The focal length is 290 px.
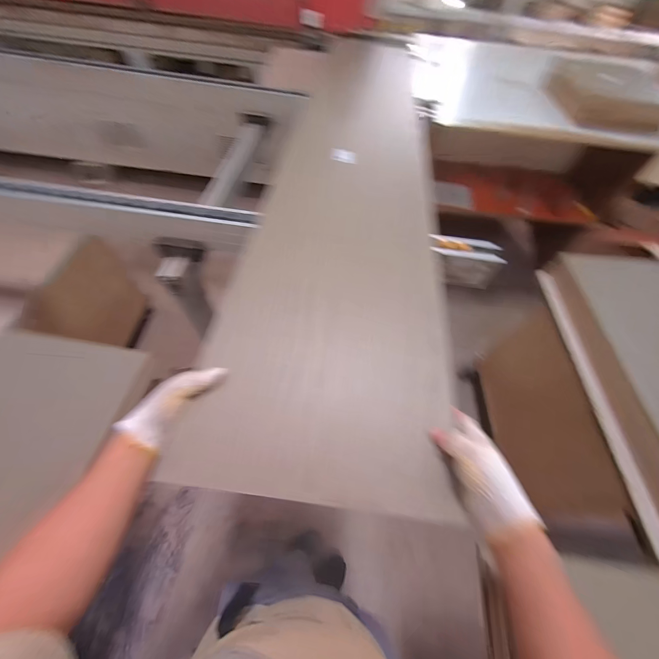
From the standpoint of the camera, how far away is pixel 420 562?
103.2cm

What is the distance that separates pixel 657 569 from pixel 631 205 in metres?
1.830

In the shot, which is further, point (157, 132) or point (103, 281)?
point (157, 132)

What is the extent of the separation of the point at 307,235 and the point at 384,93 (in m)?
0.761

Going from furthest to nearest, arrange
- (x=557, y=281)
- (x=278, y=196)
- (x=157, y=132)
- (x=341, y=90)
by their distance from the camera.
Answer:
(x=157, y=132), (x=341, y=90), (x=557, y=281), (x=278, y=196)

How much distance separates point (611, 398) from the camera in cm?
76.5

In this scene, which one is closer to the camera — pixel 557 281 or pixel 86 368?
pixel 557 281

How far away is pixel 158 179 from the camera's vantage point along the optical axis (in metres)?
1.970

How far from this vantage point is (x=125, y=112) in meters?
1.608

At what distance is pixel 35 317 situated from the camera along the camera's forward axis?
105.9 cm

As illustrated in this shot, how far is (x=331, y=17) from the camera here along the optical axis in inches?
49.80

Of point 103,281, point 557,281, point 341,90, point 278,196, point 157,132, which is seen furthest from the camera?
point 157,132

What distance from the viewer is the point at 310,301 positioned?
0.534m

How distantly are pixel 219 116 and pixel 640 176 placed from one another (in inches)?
95.24

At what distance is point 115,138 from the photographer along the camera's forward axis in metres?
1.647

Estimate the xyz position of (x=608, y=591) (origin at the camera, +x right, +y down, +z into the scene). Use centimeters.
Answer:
(65.0, 60.9, 67.2)

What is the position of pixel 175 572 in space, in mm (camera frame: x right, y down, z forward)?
(-532, 840, 1000)

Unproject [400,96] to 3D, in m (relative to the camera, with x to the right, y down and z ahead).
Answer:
(0.245, -0.800, 0.994)

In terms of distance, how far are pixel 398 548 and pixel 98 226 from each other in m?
1.804

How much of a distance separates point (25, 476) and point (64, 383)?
0.393 m

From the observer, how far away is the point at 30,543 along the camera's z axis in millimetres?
293

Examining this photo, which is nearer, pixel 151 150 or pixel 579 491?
pixel 579 491

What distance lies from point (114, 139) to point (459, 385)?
2.325 metres
